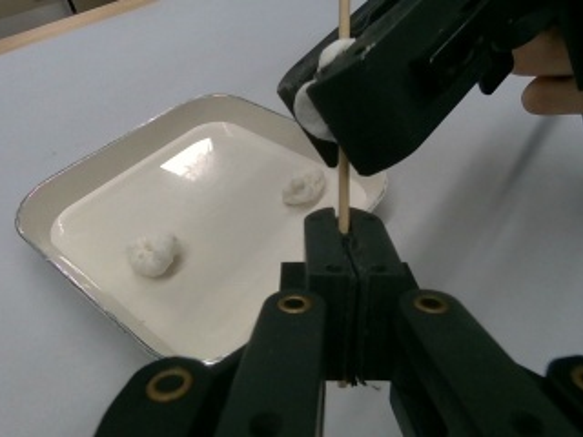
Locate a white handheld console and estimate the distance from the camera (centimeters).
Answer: not in this picture
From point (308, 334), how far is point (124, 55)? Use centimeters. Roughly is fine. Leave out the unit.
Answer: 37
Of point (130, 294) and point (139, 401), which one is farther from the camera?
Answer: point (130, 294)
